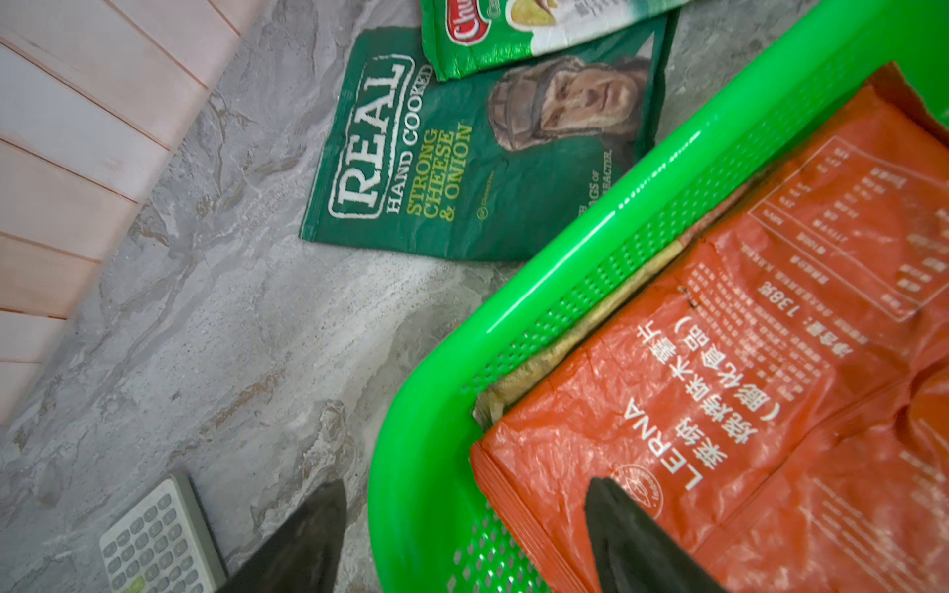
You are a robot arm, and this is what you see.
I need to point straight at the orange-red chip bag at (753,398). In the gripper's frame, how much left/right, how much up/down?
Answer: Right: 13.8cm, down: 2.2cm
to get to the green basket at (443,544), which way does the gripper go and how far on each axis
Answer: Left: 1.0cm, down: 6.4cm, forward: 2.2cm
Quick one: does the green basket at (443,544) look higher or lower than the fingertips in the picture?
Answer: Lower
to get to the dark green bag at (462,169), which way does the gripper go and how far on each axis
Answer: Left: 0.3cm, up: 5.9cm, forward: 20.1cm
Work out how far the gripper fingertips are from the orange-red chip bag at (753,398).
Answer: 15.2cm
